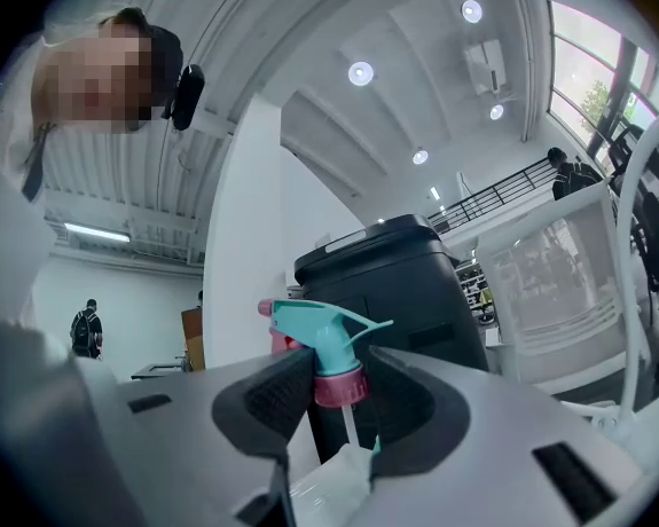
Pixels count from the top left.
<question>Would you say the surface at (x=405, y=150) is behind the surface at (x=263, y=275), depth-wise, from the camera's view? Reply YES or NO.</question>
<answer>YES.</answer>
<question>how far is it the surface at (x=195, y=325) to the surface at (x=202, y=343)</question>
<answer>Approximately 15.1 cm.</answer>
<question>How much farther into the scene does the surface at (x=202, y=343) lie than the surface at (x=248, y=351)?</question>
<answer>Approximately 74.6 cm.</answer>
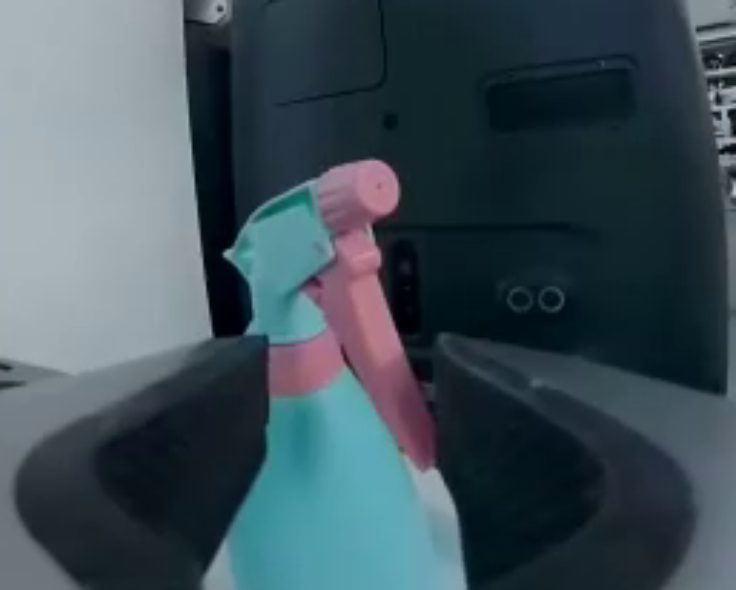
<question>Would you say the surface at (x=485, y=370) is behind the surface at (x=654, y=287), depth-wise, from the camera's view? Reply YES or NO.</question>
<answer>NO.</answer>
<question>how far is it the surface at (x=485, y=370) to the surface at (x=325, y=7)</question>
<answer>Approximately 39.8 cm.</answer>
